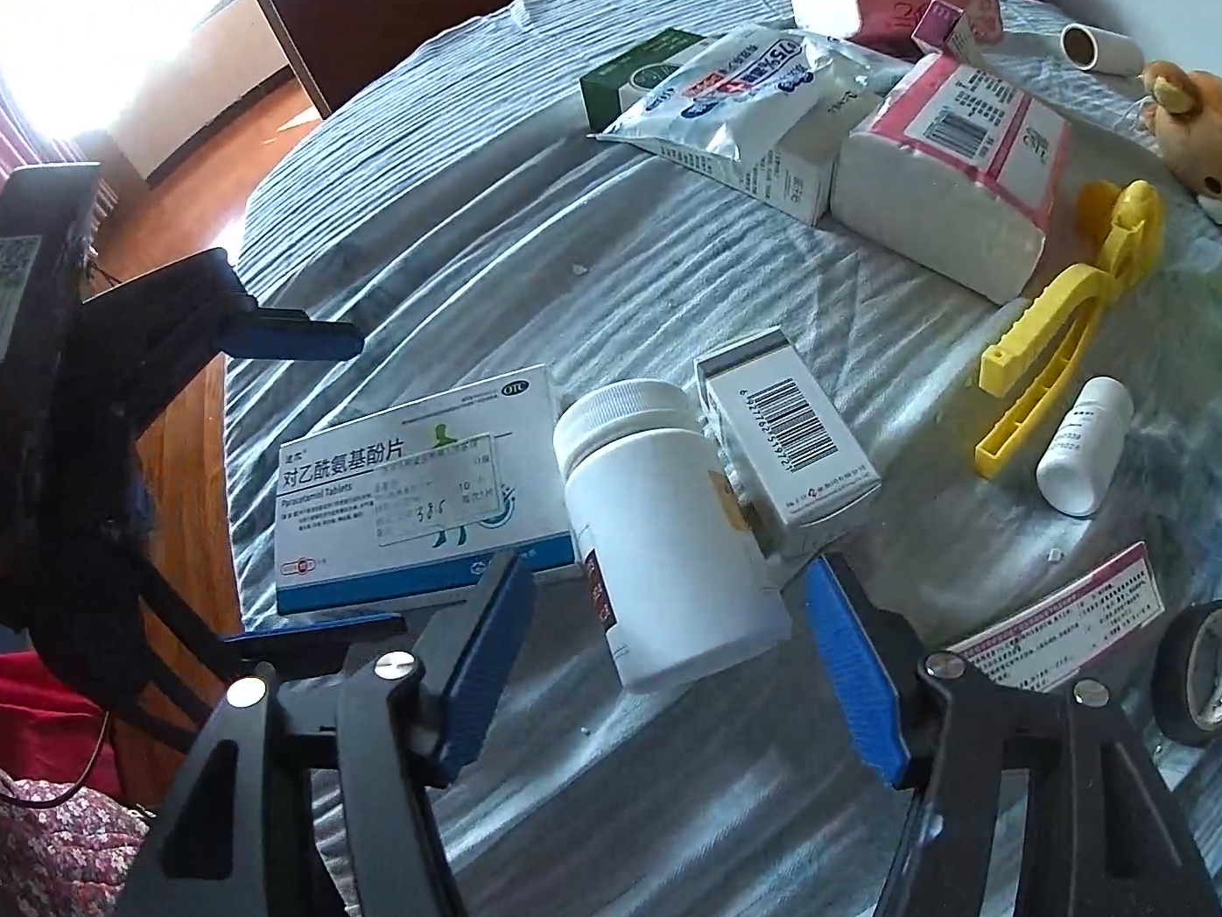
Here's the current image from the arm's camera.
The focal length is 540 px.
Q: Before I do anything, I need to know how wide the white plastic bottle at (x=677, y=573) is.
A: 4.1 cm.
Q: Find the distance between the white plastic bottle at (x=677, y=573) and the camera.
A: 11.9 cm.
